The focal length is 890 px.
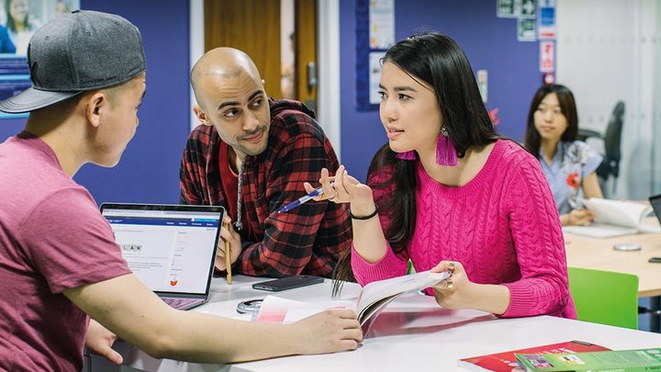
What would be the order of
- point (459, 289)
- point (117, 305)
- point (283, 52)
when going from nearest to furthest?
point (117, 305) → point (459, 289) → point (283, 52)

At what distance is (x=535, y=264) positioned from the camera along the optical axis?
2.30 meters

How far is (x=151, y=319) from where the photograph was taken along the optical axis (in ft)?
5.69

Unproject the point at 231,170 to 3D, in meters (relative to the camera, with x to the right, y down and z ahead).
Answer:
(-0.33, -0.05, 2.94)

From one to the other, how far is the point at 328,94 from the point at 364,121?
0.36 metres

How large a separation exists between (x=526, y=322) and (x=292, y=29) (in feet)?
12.8

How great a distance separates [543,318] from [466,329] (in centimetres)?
24

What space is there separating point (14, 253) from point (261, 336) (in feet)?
1.79

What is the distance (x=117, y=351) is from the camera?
6.89ft

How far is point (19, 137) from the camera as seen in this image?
1.75 meters

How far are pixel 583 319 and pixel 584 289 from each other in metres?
0.10

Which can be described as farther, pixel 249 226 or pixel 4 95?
pixel 4 95

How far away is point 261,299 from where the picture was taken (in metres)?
2.42

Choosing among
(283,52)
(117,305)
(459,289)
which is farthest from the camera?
(283,52)

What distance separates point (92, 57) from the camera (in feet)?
5.73

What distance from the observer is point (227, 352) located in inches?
72.9

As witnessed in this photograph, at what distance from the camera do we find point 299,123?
2.84m

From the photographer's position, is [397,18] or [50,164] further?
[397,18]

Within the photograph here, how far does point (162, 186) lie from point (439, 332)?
332 cm

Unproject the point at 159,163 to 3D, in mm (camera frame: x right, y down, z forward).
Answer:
(-988, -127, 5113)

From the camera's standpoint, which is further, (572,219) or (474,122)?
(572,219)

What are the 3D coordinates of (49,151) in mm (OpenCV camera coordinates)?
(-548, -68, 1725)

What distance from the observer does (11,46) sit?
4562mm
